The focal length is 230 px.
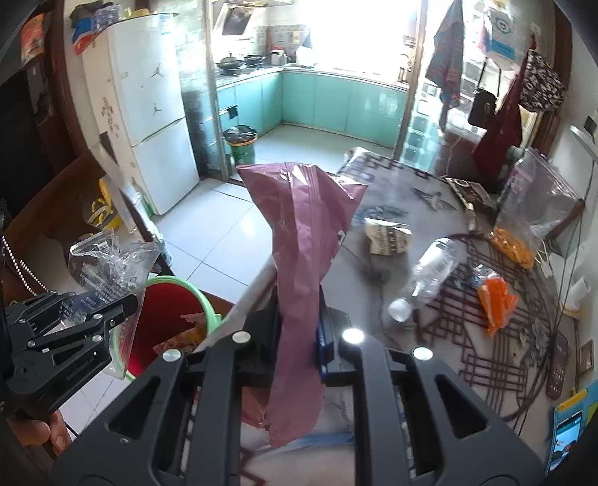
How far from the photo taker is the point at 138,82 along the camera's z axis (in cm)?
88.4

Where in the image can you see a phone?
(558, 370)

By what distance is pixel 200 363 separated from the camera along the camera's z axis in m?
0.069

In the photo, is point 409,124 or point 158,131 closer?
point 409,124

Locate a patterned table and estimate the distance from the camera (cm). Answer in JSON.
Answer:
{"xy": [450, 340], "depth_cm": 27.9}

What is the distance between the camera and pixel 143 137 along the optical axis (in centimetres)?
113.4

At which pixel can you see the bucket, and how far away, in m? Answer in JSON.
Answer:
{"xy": [168, 310], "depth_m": 0.470}

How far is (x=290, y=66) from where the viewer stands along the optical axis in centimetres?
224.1

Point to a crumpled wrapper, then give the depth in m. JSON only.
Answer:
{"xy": [387, 238], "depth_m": 0.387}

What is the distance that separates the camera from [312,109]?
245.2cm

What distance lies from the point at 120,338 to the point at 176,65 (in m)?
1.663

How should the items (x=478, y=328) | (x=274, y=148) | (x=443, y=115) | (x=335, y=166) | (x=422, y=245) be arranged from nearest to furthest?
(x=478, y=328)
(x=422, y=245)
(x=443, y=115)
(x=335, y=166)
(x=274, y=148)

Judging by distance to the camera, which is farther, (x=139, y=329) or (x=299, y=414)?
(x=139, y=329)

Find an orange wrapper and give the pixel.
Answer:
(495, 299)

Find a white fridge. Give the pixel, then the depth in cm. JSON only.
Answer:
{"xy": [149, 111], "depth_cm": 107.8}

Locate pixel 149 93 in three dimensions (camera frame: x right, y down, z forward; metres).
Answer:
(-0.915, -0.871, 1.003)

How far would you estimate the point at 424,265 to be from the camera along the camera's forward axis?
1.057 feet

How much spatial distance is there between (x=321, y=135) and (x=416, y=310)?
8.250 ft

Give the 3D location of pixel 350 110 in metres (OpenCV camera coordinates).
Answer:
(0.598, -1.392, 2.272)

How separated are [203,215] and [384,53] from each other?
2.635 m

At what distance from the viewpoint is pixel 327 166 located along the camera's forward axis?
201.6cm

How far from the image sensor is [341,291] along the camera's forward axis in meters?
0.348

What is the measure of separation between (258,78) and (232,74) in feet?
0.908
